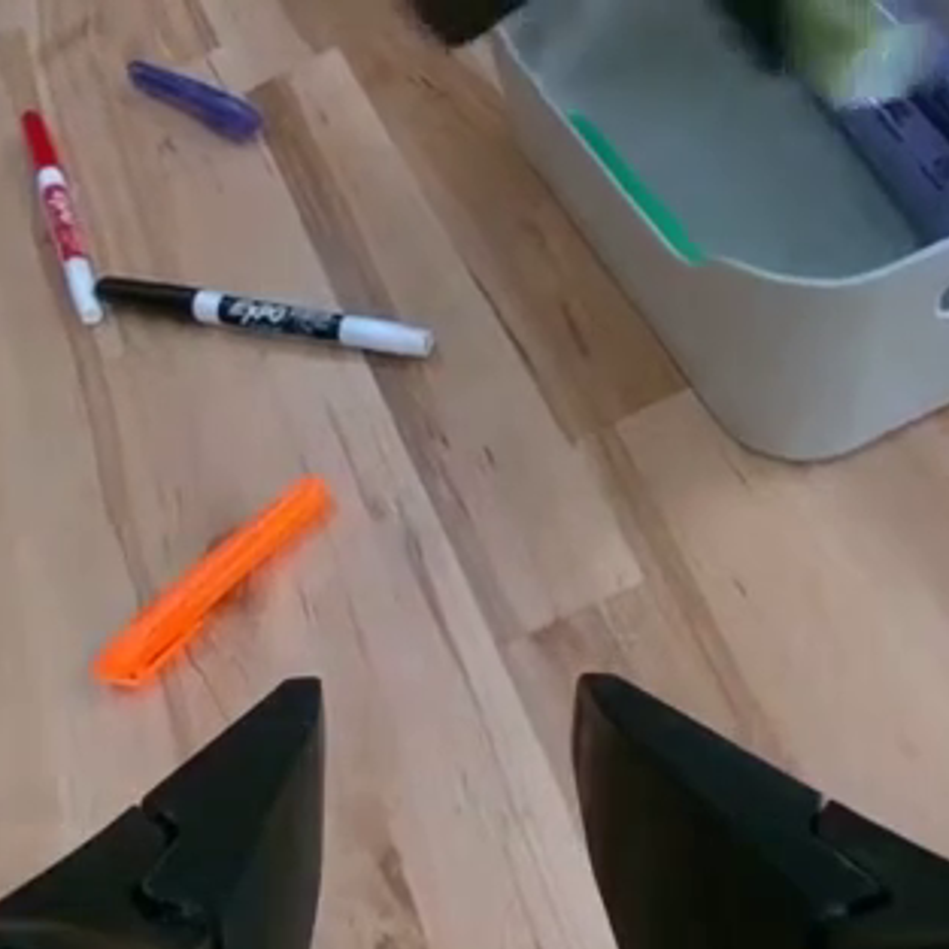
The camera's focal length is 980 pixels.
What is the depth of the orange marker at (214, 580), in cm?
29.0
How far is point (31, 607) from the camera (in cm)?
31.8
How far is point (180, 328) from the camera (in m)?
0.36
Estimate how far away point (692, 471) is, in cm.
27.4
